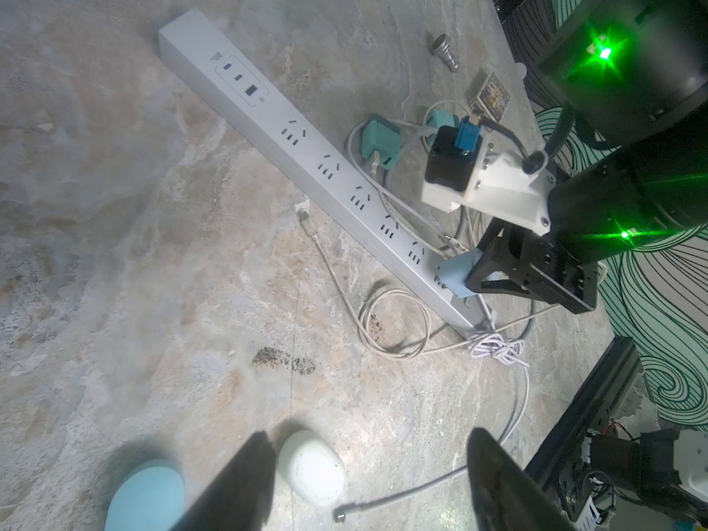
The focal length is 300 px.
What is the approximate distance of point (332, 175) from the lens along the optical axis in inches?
11.86

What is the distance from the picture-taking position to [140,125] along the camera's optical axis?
0.259 meters

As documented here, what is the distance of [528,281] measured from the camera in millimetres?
214

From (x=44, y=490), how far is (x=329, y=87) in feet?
1.317

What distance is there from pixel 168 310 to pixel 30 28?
21.9 cm

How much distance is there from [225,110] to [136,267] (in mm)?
149

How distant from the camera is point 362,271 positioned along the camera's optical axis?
1.076 ft

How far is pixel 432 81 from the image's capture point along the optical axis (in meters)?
0.448

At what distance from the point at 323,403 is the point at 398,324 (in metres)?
0.113

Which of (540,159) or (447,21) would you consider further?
(447,21)

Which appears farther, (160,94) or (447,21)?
(447,21)

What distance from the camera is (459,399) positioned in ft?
1.167

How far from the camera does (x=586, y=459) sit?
42.3cm

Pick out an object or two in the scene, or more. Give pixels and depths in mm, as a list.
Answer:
- teal charger (379,143): 338 mm

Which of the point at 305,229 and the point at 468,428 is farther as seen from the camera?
the point at 468,428

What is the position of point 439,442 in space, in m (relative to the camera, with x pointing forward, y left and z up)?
(0.331, -0.098, -0.189)

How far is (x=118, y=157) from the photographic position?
24.8cm

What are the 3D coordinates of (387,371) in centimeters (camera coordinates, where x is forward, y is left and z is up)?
(32.0, -3.7, -10.8)
